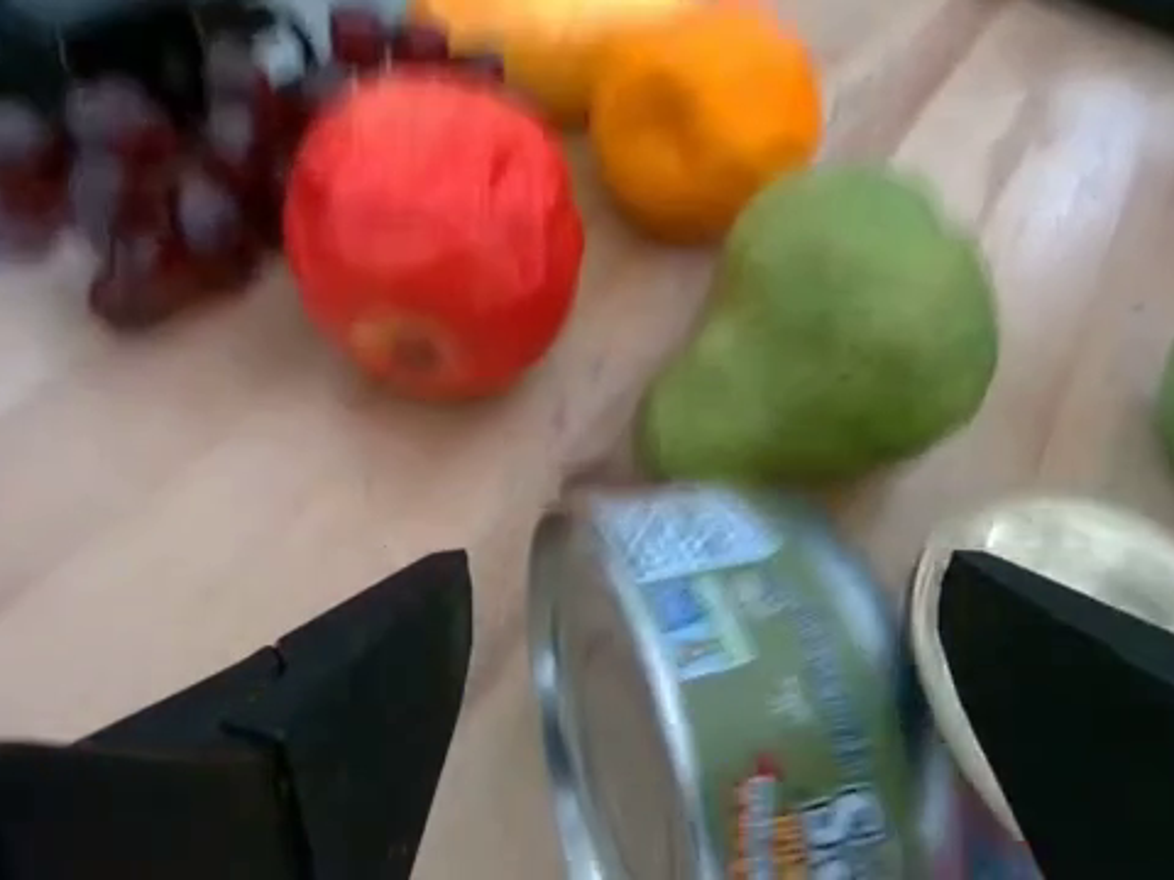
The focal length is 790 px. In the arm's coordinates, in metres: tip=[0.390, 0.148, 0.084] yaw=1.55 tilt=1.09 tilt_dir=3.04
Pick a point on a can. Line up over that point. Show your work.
Can: at (715, 644)
Going straight down, the gripper lands at: (684, 626)
Gap right in the image ≈ 0.004 m
Gap up in the image ≈ -0.003 m
Image right, in the arm's axes = (cos(yaw), sin(yaw)) = (cos(1.55), sin(1.55)) = (0.021, 1.000)
Image up, in the arm's axes = (-sin(yaw), cos(yaw)) = (-1.000, 0.021)
Move = gap right · image right + gap up · image up = 0.004 · (0.021, 1.000) + (-0.003) · (-1.000, 0.021) = (0.003, 0.004) m
Target = tip + move = (0.390, 0.148) + (0.003, 0.004) = (0.393, 0.152) m
Length of the move = √(0.003² + 0.004²) = 0.005 m
Already lined up (within 0.02 m)? 0.005 < 0.02, so yes
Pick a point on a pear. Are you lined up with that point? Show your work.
Pear: at (830, 375)
Going straight down, the gripper lands at: (684, 626)
Gap right in the image ≈ 0.038 m
Gap up in the image ≈ 0.070 m
Image right, in the arm's axes = (cos(yaw), sin(yaw)) = (cos(1.55), sin(1.55)) = (0.021, 1.000)
Image up, in the arm's axes = (-sin(yaw), cos(yaw)) = (-1.000, 0.021)
Move = gap right · image right + gap up · image up = 0.038 · (0.021, 1.000) + 0.070 · (-1.000, 0.021) = (-0.069, 0.039) m
Target = tip + move = (0.390, 0.148) + (-0.069, 0.039) = (0.321, 0.187) m
Length of the move = √((-0.069)² + 0.039²) = 0.079 m
Lined up (within 0.02 m)? 0.079 ≥ 0.02, so no
